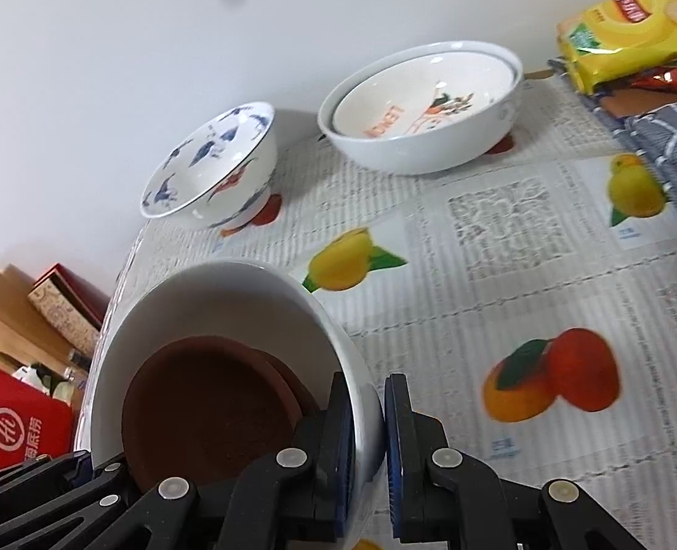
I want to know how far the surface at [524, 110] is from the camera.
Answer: 33.0 centimetres, roughly.
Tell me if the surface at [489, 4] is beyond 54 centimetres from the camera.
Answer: No
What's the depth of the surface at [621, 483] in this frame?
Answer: Somewhere near 13.2 centimetres.
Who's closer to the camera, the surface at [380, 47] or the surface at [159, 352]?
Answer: The surface at [159, 352] is closest.
